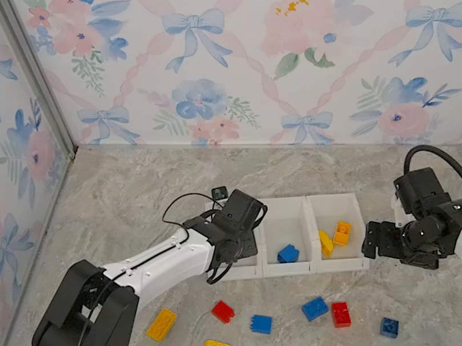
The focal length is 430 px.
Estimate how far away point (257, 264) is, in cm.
94.2
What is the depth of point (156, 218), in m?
1.075
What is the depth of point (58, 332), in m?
0.484
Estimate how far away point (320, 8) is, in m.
0.949
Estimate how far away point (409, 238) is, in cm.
71.8
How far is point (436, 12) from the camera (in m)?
0.965
